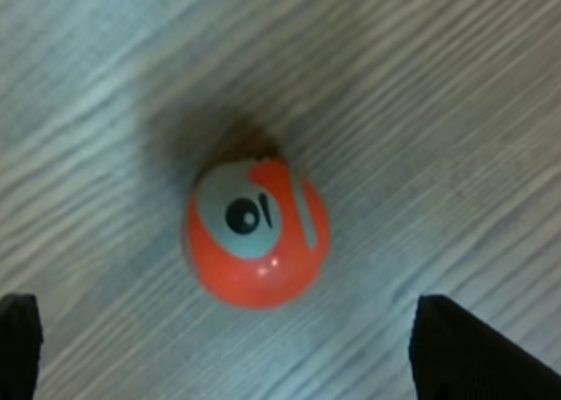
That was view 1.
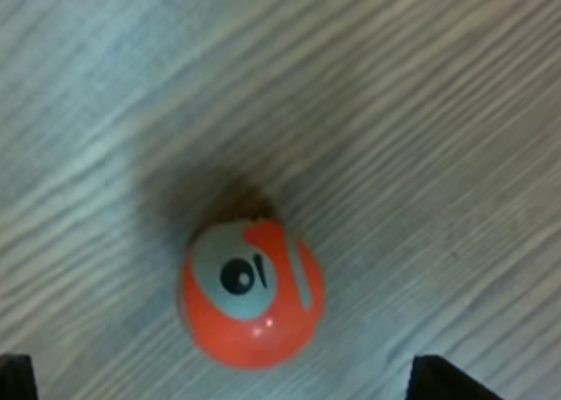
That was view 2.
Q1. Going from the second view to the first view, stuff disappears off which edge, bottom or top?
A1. top

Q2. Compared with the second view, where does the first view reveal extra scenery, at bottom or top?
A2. bottom

